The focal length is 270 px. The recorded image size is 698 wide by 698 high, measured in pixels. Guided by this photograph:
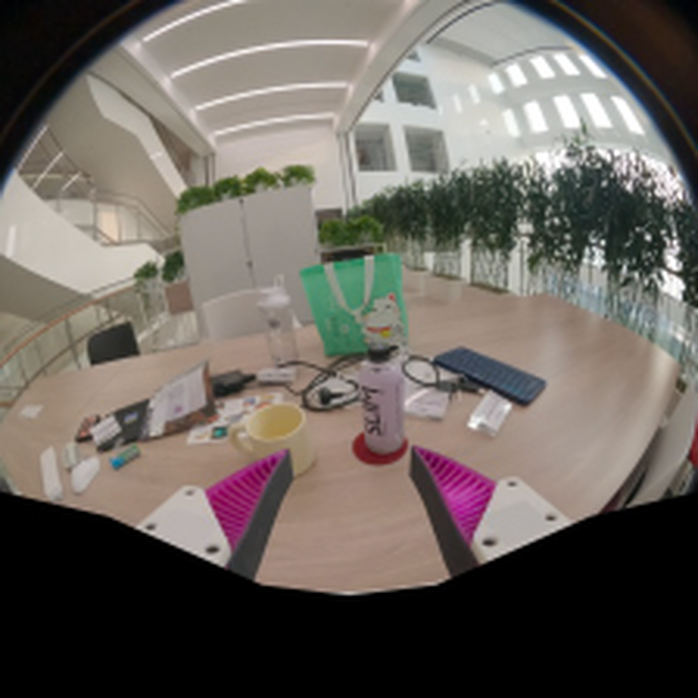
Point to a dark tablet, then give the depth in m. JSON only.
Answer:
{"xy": [493, 375], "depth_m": 0.546}

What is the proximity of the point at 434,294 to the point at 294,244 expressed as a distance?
6.489 feet

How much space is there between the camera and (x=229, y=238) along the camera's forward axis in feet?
8.529

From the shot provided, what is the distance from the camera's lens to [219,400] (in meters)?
0.594

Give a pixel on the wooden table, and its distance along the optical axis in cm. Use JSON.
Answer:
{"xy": [562, 468], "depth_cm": 28.3}

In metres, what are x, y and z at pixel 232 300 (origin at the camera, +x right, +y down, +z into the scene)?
(-0.516, -0.204, 1.097)

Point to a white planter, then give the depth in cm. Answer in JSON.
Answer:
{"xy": [250, 238], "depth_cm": 265.9}

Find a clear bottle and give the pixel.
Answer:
[384,400]

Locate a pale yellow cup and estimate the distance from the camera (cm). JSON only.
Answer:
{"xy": [275, 422], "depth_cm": 41.5}

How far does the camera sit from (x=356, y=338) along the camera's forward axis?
2.423 ft

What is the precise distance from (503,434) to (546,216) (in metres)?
2.538

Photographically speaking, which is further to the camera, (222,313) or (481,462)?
(222,313)

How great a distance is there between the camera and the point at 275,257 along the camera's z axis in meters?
2.783

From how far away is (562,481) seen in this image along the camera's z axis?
263mm

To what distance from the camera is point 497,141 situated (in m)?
3.520

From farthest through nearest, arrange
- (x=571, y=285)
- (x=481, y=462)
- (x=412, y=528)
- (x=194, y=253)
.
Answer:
1. (x=194, y=253)
2. (x=571, y=285)
3. (x=481, y=462)
4. (x=412, y=528)

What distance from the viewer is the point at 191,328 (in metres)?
3.419

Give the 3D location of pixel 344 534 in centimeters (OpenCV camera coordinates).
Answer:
(-0.8, 22.7, 27.4)

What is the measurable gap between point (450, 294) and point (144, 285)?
12.599ft

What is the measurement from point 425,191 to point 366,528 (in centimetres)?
404.8

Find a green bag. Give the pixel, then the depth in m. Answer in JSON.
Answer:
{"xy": [350, 300], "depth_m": 0.705}

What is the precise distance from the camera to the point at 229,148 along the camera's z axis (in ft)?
18.112

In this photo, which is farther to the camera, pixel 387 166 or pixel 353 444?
pixel 387 166
